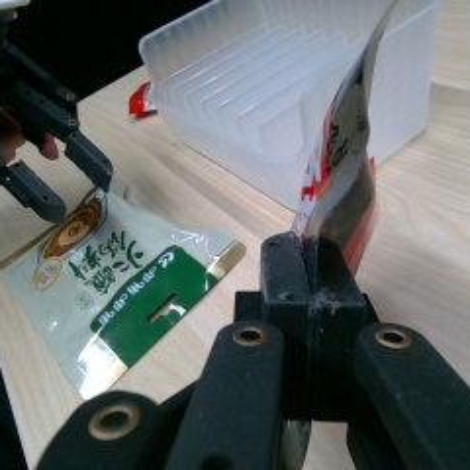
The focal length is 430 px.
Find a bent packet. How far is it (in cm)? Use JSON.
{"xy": [108, 279], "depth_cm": 28.8}
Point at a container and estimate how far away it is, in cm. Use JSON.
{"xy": [249, 59], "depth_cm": 40.5}
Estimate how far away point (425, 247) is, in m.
0.239
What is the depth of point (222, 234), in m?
0.287
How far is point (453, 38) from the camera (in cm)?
40.9
